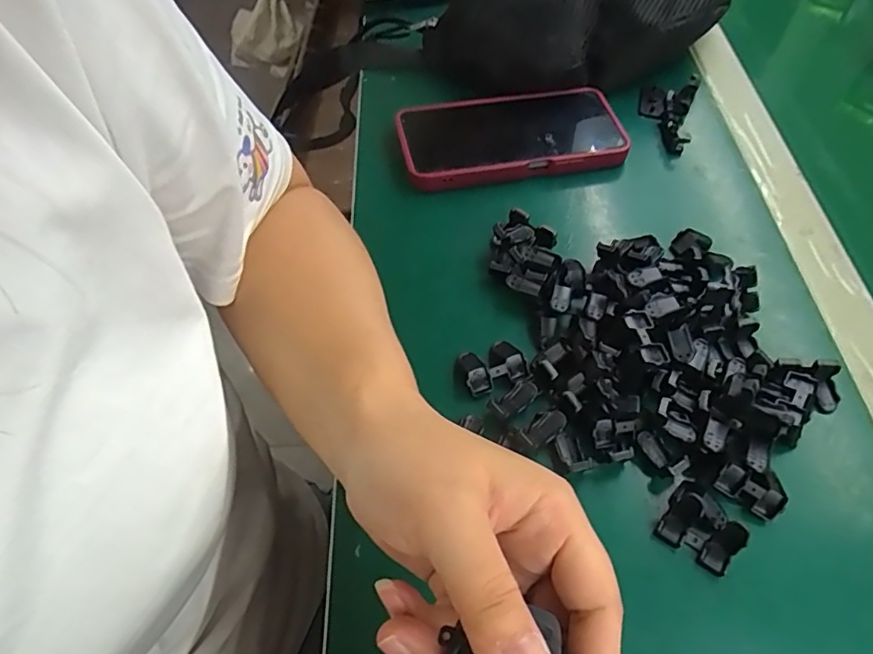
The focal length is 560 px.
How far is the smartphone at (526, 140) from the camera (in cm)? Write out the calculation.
Edge pixels: (400, 152), (621, 124)
True size across the view ≈ 16.9 cm
Apparent size = √((621 − 400)² + (152 − 124)²) = 223 px
Depth = focal length × true size ÷ apparent size = 560 × 16.9 ÷ 223 = 42.4 cm
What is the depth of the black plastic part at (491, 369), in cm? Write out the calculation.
Edge pixels: (457, 381), (523, 353)
True size across the view ≈ 4.1 cm
Apparent size = √((523 − 457)² + (381 − 353)²) = 72 px
Depth = focal length × true size ÷ apparent size = 560 × 4.1 ÷ 72 = 31.9 cm
